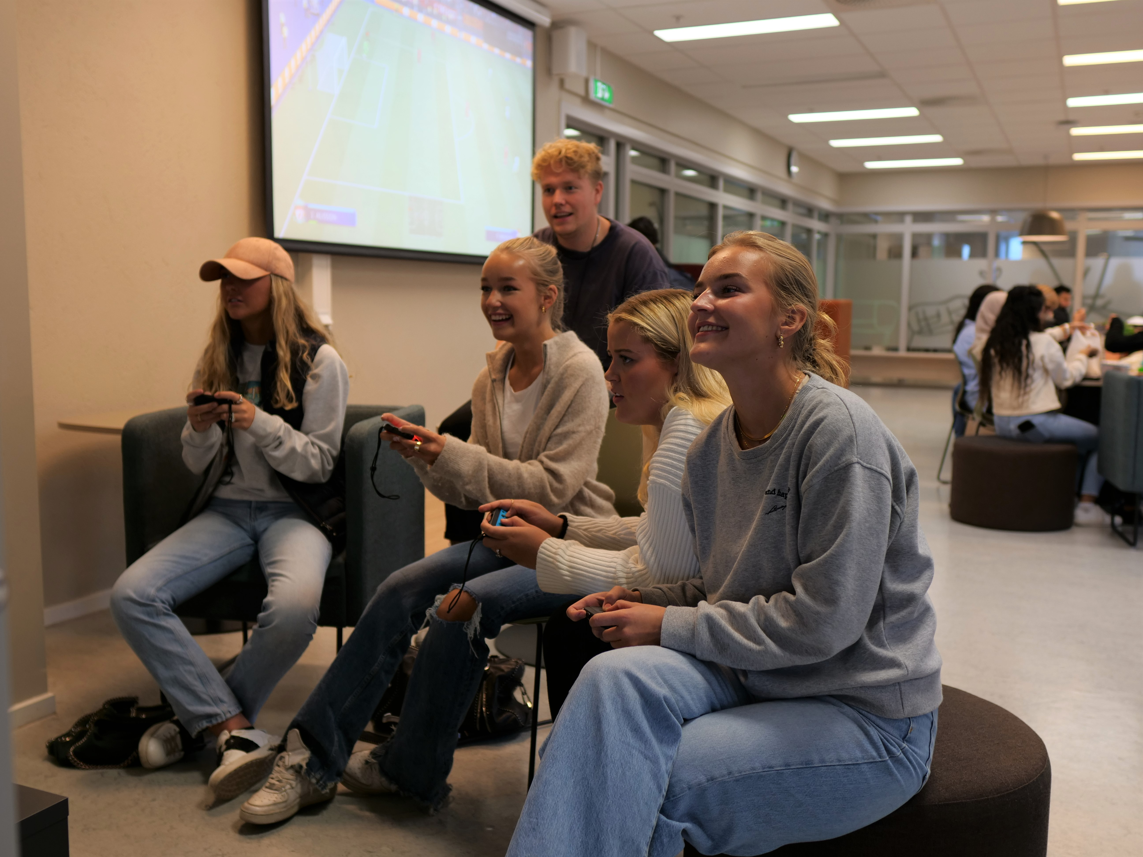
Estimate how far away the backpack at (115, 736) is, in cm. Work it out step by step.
Endpoints: (46, 750), (202, 733)
Real span ≈ 38.7 cm
Span in the image = √((202 - 46)² + (750 - 733)²) = 157 px
Focal length ≈ 1060 px
Distance = focal length × real span / span in the image = 1060 × 38.7 / 157 = 261.3 cm
